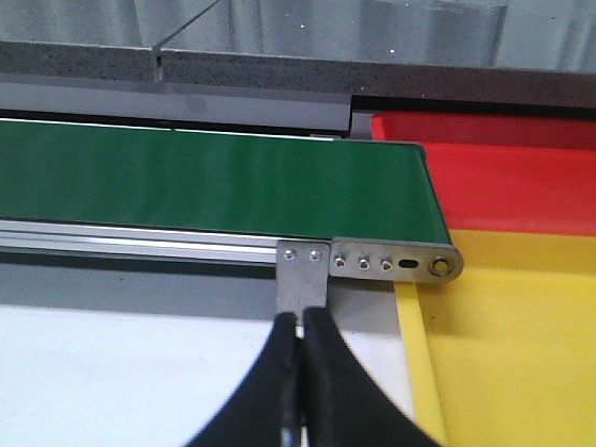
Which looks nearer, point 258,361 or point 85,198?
point 258,361

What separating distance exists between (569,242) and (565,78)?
0.827ft

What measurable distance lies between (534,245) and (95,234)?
31.9 cm

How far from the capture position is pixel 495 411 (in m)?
0.301

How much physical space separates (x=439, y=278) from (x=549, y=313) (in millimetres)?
104

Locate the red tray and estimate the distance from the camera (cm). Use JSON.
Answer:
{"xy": [534, 183], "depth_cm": 53.6}

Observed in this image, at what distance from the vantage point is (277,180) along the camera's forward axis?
385 millimetres

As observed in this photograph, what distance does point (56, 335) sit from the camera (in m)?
0.343

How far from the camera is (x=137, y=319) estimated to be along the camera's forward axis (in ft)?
1.173

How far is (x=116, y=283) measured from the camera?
0.390 meters

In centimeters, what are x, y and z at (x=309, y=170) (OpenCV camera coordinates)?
(0.9, -4.0, 40.0)

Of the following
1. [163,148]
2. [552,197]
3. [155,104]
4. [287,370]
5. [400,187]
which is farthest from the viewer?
[155,104]

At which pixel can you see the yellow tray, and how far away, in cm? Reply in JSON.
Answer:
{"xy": [541, 348], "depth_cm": 34.2}

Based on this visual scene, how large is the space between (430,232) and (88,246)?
0.707 feet

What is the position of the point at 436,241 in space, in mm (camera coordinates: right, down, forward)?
(85, 11, 322)

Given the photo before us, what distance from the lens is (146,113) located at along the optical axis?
0.642 metres

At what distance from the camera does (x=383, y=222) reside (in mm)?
339

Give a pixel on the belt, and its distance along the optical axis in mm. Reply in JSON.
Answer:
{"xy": [195, 187], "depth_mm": 371}

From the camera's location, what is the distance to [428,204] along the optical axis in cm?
36.1

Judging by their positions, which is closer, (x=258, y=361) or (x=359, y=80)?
(x=258, y=361)
